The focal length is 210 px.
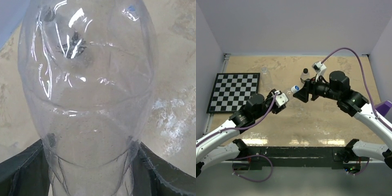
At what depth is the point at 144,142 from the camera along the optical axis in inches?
13.40

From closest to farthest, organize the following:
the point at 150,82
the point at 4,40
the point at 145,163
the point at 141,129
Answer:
the point at 145,163 → the point at 141,129 → the point at 150,82 → the point at 4,40

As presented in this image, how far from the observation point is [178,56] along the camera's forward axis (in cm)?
37.9

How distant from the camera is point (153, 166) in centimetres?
9.0

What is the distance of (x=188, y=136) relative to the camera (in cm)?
31.8

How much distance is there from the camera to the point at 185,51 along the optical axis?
0.377m

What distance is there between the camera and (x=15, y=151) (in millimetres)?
424

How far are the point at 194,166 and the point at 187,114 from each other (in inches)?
3.18

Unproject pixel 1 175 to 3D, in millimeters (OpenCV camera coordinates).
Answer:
(-37, 29, 80)

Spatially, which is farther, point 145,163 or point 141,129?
point 141,129

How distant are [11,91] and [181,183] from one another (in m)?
0.499

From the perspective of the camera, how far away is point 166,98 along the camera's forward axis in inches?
13.98

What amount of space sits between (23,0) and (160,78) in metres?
0.479

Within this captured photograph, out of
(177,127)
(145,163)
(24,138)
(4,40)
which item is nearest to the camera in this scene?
(145,163)

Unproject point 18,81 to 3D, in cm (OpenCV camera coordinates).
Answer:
(-18.9, -3.9, 51.1)

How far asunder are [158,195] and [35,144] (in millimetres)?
76

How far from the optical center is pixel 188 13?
16.08 inches

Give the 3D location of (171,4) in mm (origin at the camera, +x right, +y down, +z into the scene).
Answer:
(151, -192, 433)

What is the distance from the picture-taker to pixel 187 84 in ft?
1.155

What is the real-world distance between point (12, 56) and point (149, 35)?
35.3 cm

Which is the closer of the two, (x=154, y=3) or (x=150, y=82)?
(x=150, y=82)

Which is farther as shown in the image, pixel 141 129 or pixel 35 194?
pixel 141 129

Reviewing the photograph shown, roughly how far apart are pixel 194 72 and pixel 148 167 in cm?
31.1
